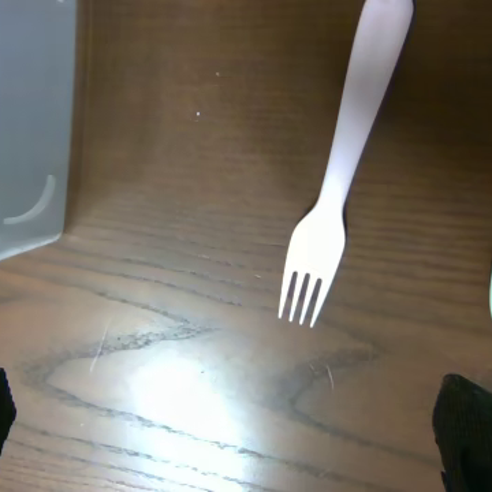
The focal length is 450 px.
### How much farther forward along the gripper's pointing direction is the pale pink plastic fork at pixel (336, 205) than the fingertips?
13.1 centimetres

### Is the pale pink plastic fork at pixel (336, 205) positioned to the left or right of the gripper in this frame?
Right

